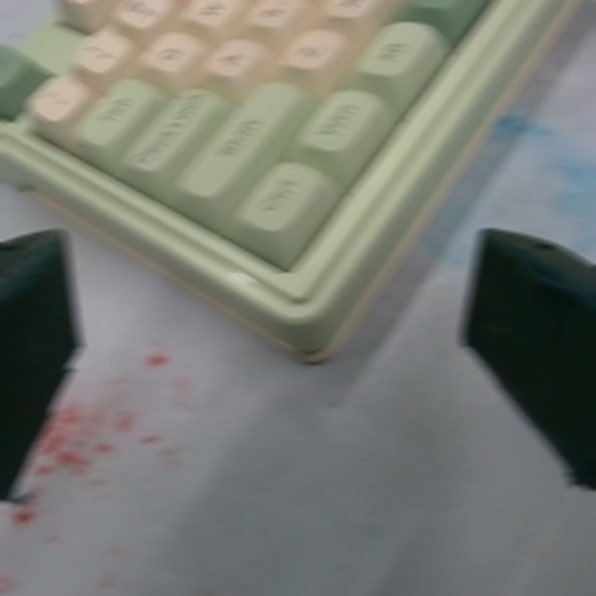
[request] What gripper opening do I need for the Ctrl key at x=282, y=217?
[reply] 17 millimeters
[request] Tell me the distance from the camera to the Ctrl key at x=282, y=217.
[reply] 115 millimeters
